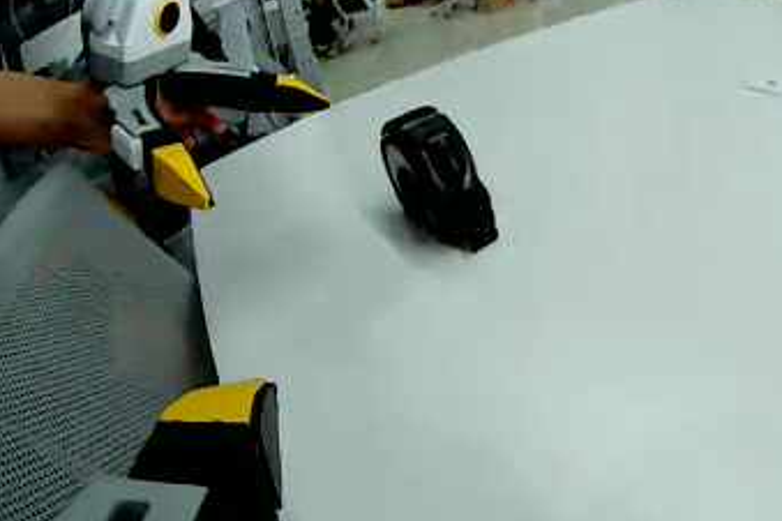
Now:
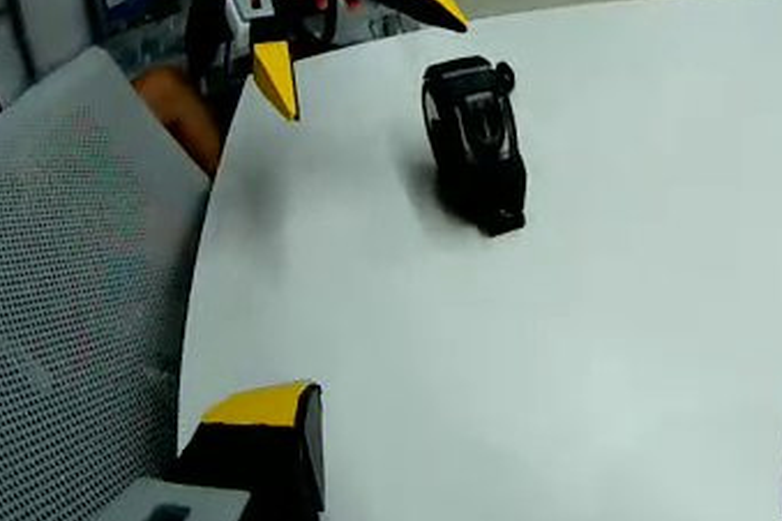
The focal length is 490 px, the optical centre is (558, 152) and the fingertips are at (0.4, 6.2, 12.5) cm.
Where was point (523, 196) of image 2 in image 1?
[492, 214]
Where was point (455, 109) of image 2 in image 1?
[421, 152]
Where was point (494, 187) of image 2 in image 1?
[465, 213]
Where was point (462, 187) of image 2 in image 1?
[438, 218]
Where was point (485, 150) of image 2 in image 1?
[454, 181]
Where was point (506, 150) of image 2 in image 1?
[468, 180]
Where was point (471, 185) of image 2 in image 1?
[447, 214]
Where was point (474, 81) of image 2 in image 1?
[430, 126]
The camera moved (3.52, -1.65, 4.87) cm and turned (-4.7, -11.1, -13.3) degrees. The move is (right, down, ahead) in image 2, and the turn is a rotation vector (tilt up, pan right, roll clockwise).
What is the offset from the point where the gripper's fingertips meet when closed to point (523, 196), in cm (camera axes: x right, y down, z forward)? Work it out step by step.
Same point in image 1: (492, 214)
Lens distortion: small
Without the rotation = (492, 214) rotated by (4.7, 11.1, 13.3) degrees = (579, 168)
Shift in x = 579 - 523 = 56 px
Pixels from centre = 579 - 558 = 21 px
Depth = (focal length · move right - pixels from centre · move ahead) / shift = (490 · 3.52 - 21 · 4.87) / 56 = (1724.8 - 102.27) / 56 = 1622.53 / 56 = 29.0 cm
Right of the camera = (x - centre x) · depth / focal length = (523 - 558) · 29.0 / 490 = -2.1 cm
Down from the camera = (y - centre y) · depth / focal length = (196 - 152) · 29.0 / 490 = 2.6 cm
Offset = (right, down, depth) - fingertips = (-2.1, 2.6, 29.0) - (0.4, 6.2, 12.5) = (-2.5, -3.6, 16.5) cm
Would the fingertips close on that exact spot? no
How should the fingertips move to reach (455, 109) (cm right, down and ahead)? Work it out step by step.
Same point in image 1: (421, 152)
Lens distortion: small
Without the rotation = (421, 152) rotated by (4.7, 11.1, 13.3) degrees = (526, 93)
Shift in x = 526 - 455 = 71 px
Pixels from centre = 526 - 558 = -32 px
Depth = (focal length · move right - pixels from centre · move ahead) / shift = (490 · 3.52 - (-32) · 4.87) / 71 = (1724.8 - (-155.84)) / 71 = 1880.64 / 71 = 26.5 cm
Right of the camera = (x - centre x) · depth / focal length = (455 - 558) · 26.5 / 490 = -5.6 cm
Down from the camera = (y - centre y) · depth / focal length = (109 - 152) · 26.5 / 490 = -2.3 cm
Offset = (right, down, depth) - fingertips = (-5.6, -2.3, 26.5) - (0.4, 6.2, 12.5) = (-6.0, -8.5, 14.0) cm
Would the fingertips close on that exact spot? no
